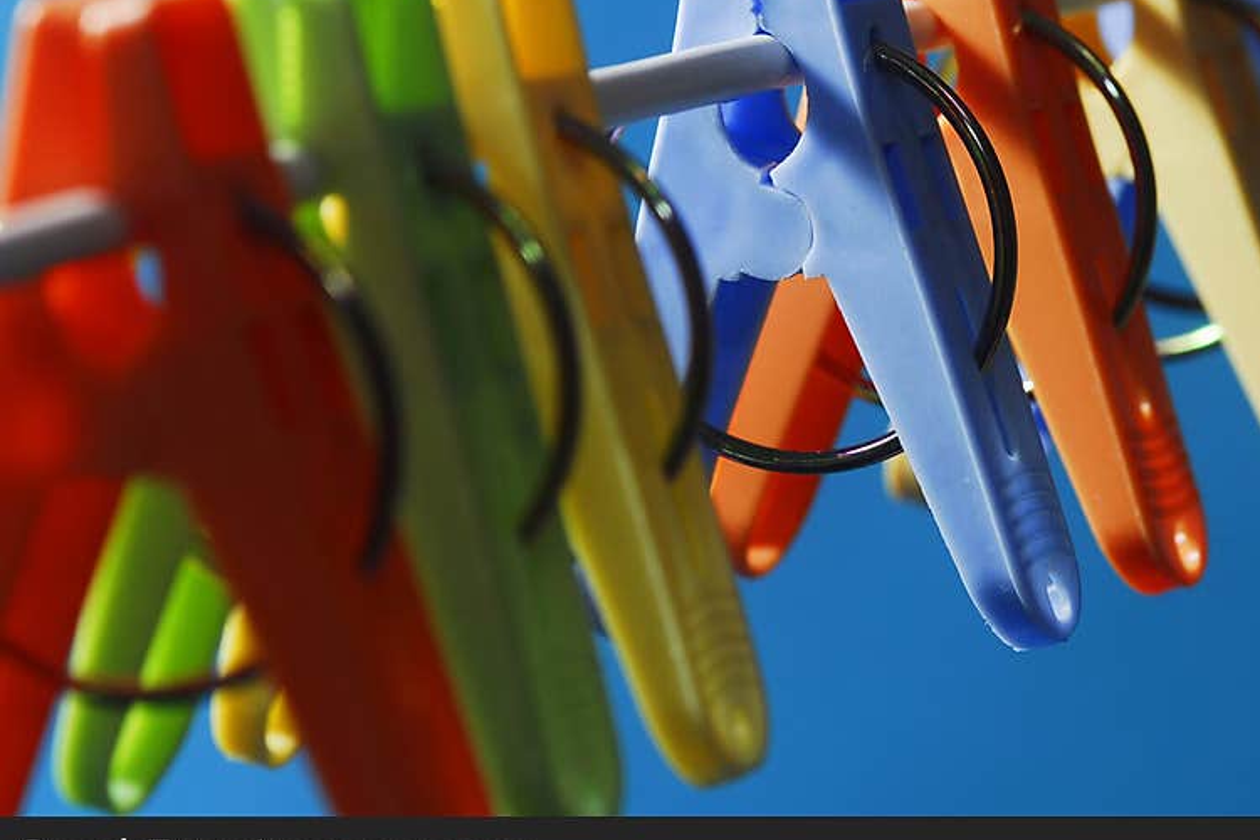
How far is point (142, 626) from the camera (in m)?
0.622
